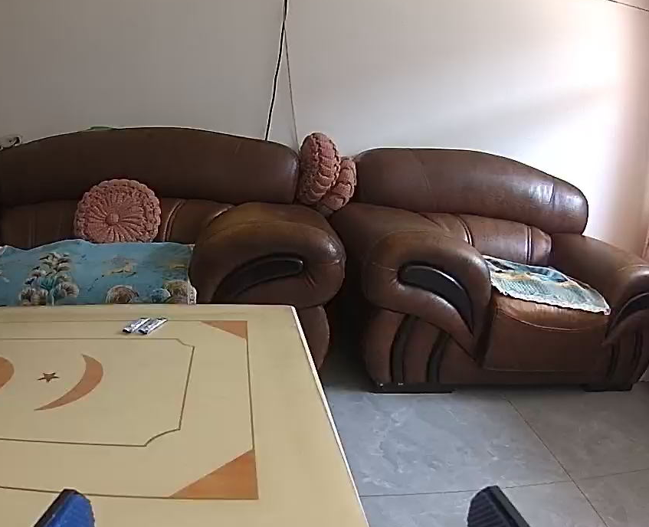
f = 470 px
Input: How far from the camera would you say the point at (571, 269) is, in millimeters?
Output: Estimated at 2082 mm.
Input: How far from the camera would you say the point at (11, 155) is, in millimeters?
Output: Estimated at 1869 mm.
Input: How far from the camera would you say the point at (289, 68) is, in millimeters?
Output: Estimated at 2206 mm.
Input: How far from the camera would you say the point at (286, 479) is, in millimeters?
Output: Estimated at 506 mm.
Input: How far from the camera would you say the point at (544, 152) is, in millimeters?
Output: Estimated at 2461 mm.
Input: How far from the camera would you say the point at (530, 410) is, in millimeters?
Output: Estimated at 1630 mm.
